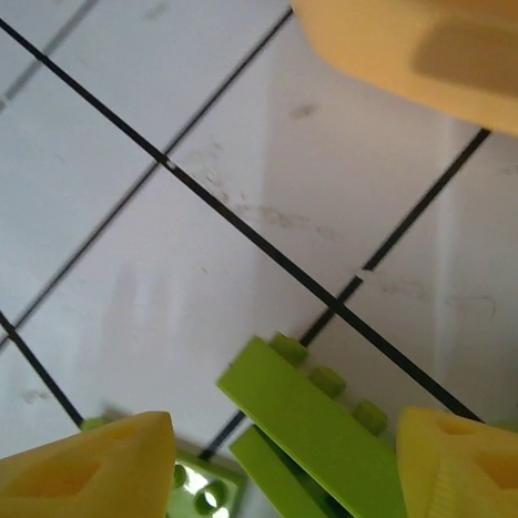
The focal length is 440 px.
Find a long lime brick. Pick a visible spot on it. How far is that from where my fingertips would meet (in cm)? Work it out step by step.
Where the fingertips would meet: pixel (283, 432), depth ≈ 9.3 cm
Long lime brick: pixel (354, 466), depth ≈ 11.3 cm
Forward = object depth - fingertip depth = 11.3 - 9.3 = 2.0 cm
Right of the fingertips ≈ 1.9 cm
Down from the fingertips ≈ 1.6 cm
Straight-line distance = √(forward² + right² + down²) = √(2.0² + 1.9² + 1.6²) = 3.2 cm
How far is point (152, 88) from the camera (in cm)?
20.1
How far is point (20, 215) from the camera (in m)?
0.203
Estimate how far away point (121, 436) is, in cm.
7.8
